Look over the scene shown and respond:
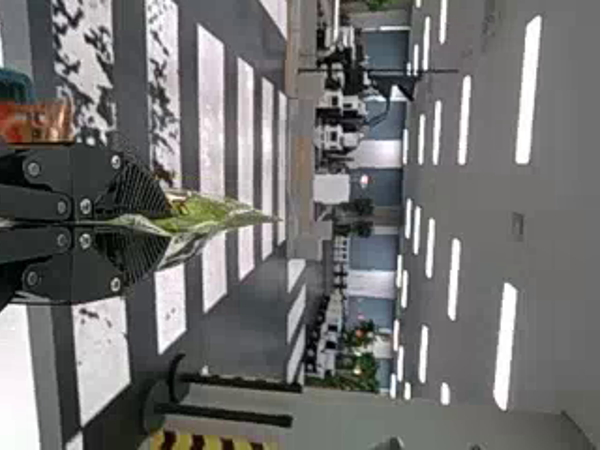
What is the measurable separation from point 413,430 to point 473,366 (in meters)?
2.843

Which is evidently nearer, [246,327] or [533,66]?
[533,66]

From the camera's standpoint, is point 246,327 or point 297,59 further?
point 297,59

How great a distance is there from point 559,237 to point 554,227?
11.7 centimetres

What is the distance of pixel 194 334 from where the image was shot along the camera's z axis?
311.6 centimetres

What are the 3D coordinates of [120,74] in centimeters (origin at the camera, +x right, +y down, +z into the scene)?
(-92.9, -78.4, 207.7)

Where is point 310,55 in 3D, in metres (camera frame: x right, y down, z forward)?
(0.167, -2.781, 6.630)

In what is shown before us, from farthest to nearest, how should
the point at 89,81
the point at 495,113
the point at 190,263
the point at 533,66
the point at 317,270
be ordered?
the point at 317,270 → the point at 495,113 → the point at 533,66 → the point at 190,263 → the point at 89,81

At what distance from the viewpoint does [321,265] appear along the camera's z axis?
40.184ft

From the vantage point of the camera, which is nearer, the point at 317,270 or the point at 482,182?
the point at 482,182

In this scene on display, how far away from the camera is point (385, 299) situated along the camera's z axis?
14541mm

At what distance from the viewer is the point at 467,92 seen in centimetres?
582.9

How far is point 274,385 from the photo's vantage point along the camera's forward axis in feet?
9.126

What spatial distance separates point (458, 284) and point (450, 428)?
3.664 metres

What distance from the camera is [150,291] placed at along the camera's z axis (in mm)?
2460

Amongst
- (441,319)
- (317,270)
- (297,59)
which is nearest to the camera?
(297,59)

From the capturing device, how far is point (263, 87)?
485.8 centimetres

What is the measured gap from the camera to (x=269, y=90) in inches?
202.27

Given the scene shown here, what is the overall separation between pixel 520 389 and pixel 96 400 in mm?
3437

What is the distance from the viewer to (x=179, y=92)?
2.726 m

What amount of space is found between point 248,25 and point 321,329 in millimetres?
7717

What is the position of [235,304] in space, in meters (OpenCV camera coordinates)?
(-0.653, 0.805, 4.098)

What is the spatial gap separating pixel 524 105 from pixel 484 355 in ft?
8.984
